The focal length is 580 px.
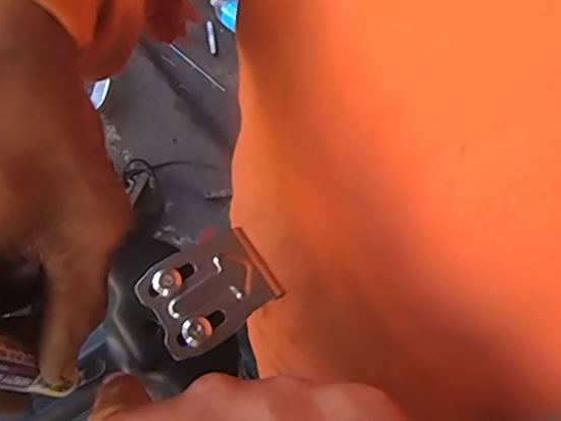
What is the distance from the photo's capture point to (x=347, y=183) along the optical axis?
259 mm

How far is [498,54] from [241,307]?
0.470 ft

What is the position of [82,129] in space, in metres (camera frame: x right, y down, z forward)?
(-0.058, -0.024, 0.168)

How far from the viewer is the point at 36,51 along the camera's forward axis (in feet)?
0.520

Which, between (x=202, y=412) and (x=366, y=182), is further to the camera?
(x=366, y=182)

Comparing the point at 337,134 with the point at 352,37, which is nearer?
the point at 352,37

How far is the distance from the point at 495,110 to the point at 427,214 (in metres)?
0.053

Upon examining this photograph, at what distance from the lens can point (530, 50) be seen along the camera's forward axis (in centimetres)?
15.8

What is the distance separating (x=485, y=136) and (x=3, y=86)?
140 millimetres

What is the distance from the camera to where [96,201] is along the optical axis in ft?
0.558

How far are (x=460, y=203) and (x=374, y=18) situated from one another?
0.070 metres

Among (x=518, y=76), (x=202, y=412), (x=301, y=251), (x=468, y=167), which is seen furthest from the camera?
(x=301, y=251)

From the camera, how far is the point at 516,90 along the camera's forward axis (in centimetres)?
16.6

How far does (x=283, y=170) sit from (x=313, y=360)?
4.95 inches

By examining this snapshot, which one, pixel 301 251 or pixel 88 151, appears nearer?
pixel 88 151

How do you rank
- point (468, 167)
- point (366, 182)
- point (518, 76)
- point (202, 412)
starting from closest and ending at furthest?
1. point (202, 412)
2. point (518, 76)
3. point (468, 167)
4. point (366, 182)

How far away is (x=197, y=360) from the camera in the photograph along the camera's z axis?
0.803 feet

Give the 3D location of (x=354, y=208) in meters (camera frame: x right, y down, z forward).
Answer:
(0.033, -0.001, 0.263)

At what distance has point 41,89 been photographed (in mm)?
157

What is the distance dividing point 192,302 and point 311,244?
0.081 metres

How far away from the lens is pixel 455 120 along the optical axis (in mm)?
189

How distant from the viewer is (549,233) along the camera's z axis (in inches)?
6.97

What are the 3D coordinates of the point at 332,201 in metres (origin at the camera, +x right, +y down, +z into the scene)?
(0.024, -0.004, 0.276)
